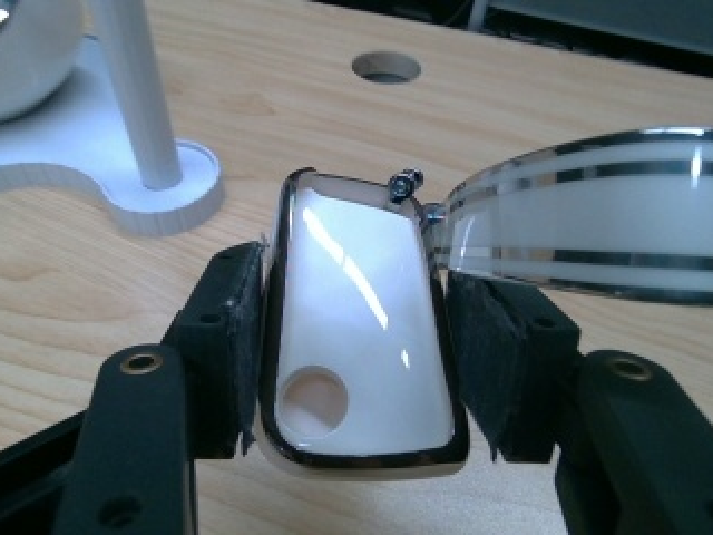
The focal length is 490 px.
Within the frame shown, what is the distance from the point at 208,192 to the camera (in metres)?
0.23

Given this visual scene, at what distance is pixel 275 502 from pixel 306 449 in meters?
0.09

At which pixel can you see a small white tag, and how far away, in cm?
[357, 335], 9.3 cm

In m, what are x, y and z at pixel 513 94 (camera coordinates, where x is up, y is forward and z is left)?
(0.117, 0.337, -0.105)

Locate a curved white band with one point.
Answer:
[600, 219]

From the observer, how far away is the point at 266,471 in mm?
161

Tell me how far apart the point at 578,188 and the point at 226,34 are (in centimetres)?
37.7

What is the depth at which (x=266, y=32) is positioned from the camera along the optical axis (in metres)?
0.38

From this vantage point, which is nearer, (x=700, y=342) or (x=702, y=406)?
(x=702, y=406)

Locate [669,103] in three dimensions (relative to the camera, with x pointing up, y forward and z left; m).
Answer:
(0.110, 0.342, -0.209)

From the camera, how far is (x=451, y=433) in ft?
0.28

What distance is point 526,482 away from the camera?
0.550 feet

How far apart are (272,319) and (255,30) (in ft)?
1.17

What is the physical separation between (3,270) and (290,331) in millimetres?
185

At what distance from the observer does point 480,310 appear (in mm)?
88

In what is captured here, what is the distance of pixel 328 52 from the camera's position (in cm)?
36.1

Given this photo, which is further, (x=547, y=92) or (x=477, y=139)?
(x=547, y=92)

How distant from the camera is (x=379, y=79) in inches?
13.75

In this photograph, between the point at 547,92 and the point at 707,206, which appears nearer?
the point at 707,206
